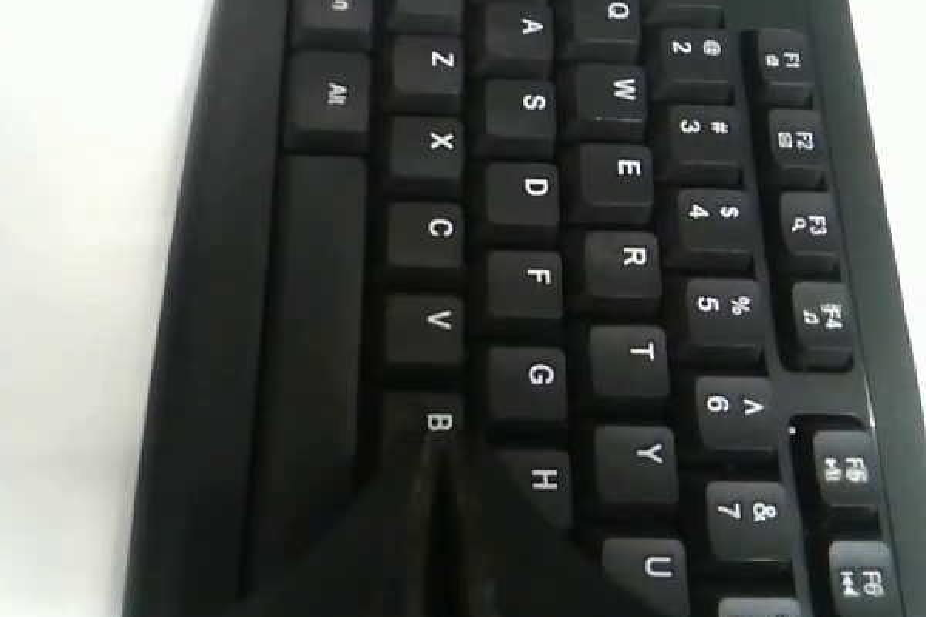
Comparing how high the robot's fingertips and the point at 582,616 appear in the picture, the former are higher.
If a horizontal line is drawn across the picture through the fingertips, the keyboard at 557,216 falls above it.
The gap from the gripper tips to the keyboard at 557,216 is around 6 cm.
